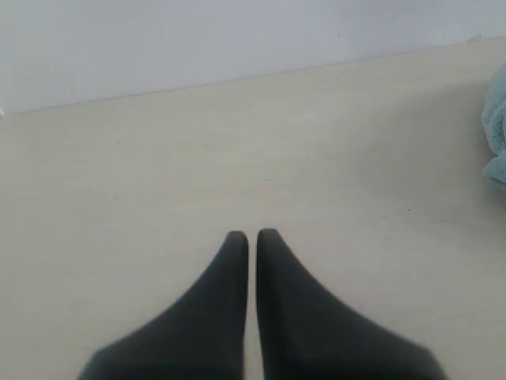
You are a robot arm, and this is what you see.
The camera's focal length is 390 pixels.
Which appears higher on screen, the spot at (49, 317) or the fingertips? In the picture, the fingertips appear higher than the spot at (49, 317).
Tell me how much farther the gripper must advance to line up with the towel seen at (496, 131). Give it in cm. That'd be 25.8 cm.
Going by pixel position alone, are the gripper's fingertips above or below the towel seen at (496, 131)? The gripper's fingertips appear below the towel seen at (496, 131) in the photo.
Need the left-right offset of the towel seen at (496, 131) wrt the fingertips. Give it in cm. Estimate: 22.8 cm to the right.
